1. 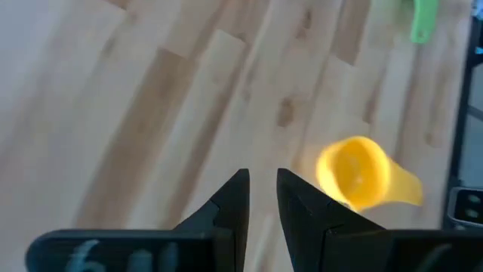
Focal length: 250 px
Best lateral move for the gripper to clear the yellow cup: left.
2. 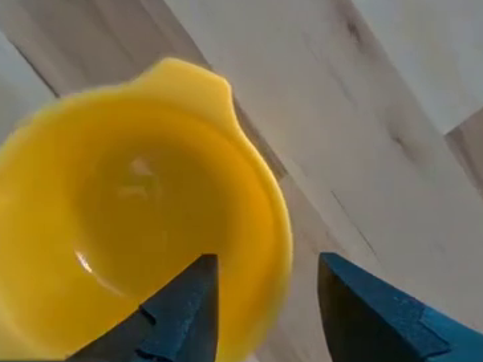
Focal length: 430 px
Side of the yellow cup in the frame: left.
